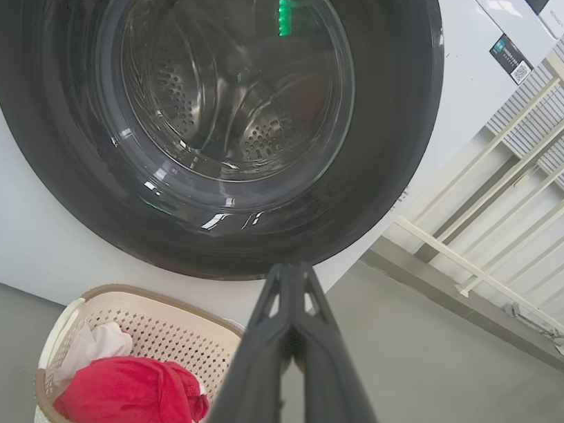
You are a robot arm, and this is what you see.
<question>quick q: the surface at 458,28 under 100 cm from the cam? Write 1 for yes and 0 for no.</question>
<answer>1</answer>
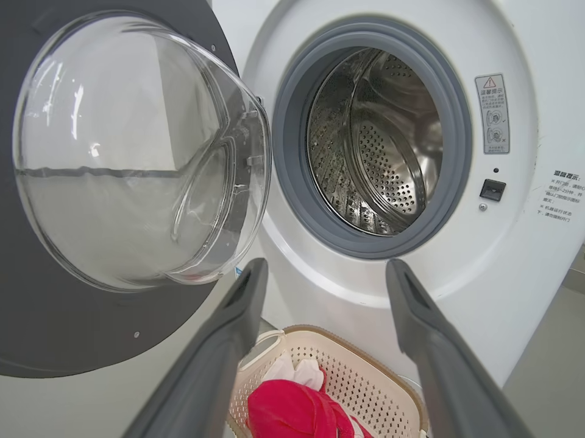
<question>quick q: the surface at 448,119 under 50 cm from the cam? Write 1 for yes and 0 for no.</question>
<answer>1</answer>
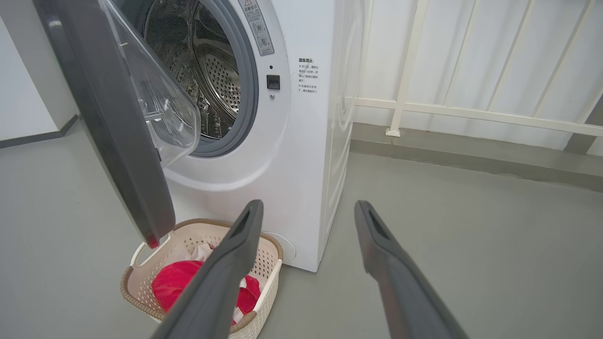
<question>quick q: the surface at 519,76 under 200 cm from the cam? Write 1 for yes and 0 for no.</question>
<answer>1</answer>
